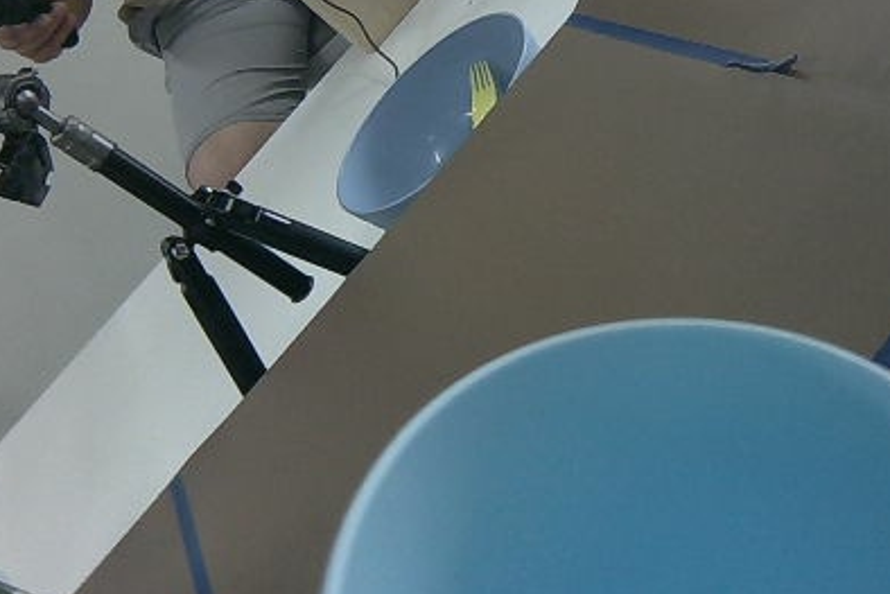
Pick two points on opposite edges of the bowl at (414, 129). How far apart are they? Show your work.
Actual span ≈ 19.6 cm
Edges: (349, 211), (508, 14)
Span in the image = √((508 - 349)² + (211 - 14)²) = 253 px
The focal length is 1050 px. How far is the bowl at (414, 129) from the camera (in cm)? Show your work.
Depth = focal length · actual span / span in the image = 1050 · 19.6 / 253 = 81.3 cm
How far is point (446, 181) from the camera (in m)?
0.69
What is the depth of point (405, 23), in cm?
125.0
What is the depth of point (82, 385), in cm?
120.6
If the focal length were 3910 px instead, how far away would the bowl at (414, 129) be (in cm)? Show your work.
Depth = focal length · actual span / span in the image = 3910 · 19.6 / 253 = 302.9 cm
